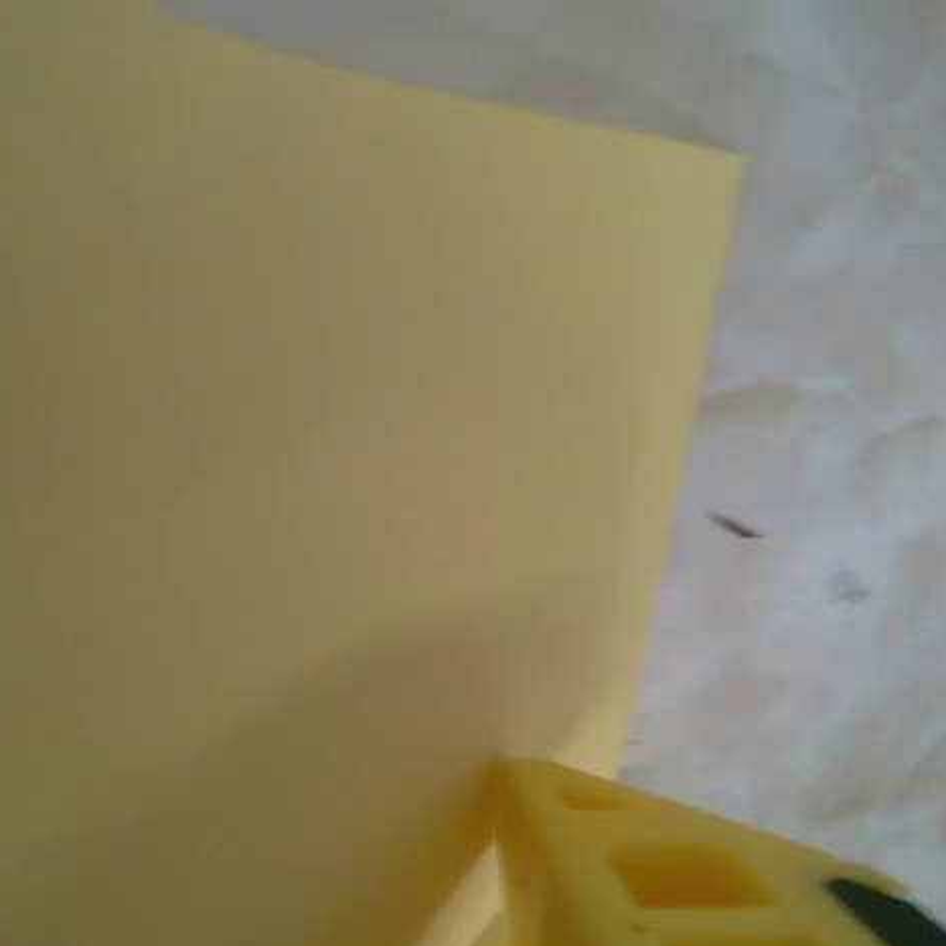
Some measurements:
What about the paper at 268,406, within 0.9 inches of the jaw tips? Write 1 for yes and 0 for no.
0

